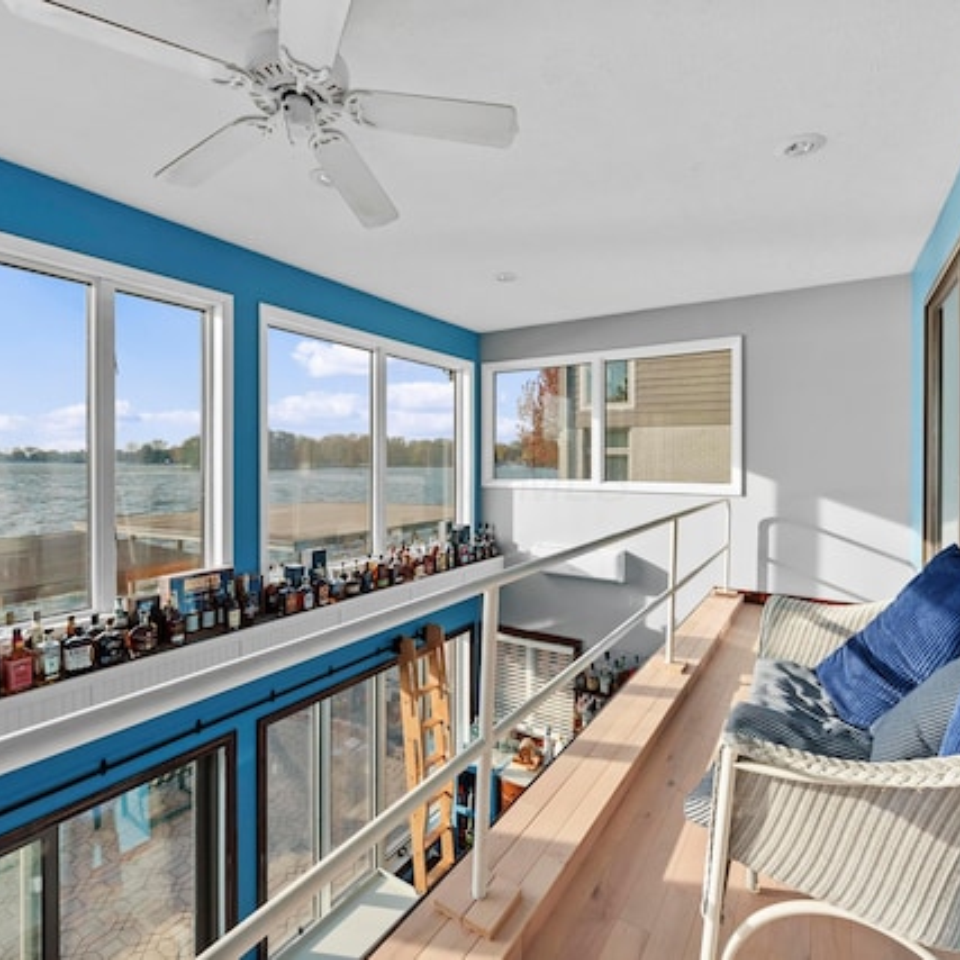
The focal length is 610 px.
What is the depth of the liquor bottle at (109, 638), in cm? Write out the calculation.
Endpoints: (110, 614), (110, 666)
Physical span ~ 22.9 cm
Span in the image = 666 - 614 = 52 px
Distance from the camera = focal length * physical span / span in the image = 610 * 22.9 / 52 = 268.6 cm
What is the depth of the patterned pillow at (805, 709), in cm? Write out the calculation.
Endpoints: (729, 713), (870, 745)
Physical span ~ 35.5 cm
Span in the image = sqrt((870 - 729)**2 + (745 - 713)**2) = 145 px
Distance from the camera = focal length * physical span / span in the image = 610 * 35.5 / 145 = 149.3 cm
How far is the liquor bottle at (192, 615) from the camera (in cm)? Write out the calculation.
Endpoints: (189, 594), (193, 639)
Physical span ~ 22.9 cm
Span in the image = sqrt((193 - 189)**2 + (639 - 594)**2) = 45 px
Distance from the camera = focal length * physical span / span in the image = 610 * 22.9 / 45 = 310.4 cm
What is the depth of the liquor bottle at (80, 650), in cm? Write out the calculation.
Endpoints: (72, 616), (72, 675)
Physical span ~ 25.2 cm
Span in the image = 675 - 616 = 59 px
Distance from the camera = focal length * physical span / span in the image = 610 * 25.2 / 59 = 260.5 cm
